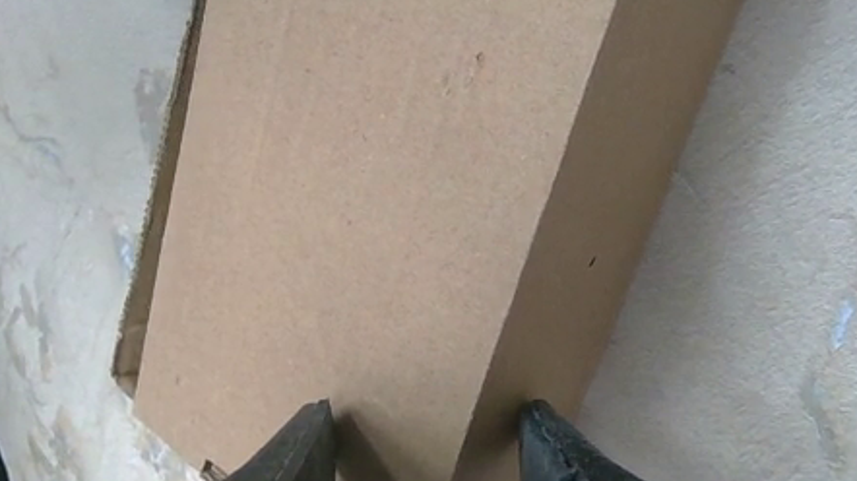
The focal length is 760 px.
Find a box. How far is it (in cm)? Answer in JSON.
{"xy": [456, 53], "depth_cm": 12.4}
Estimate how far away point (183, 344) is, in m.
0.17
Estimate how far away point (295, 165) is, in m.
0.15
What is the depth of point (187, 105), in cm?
16.8
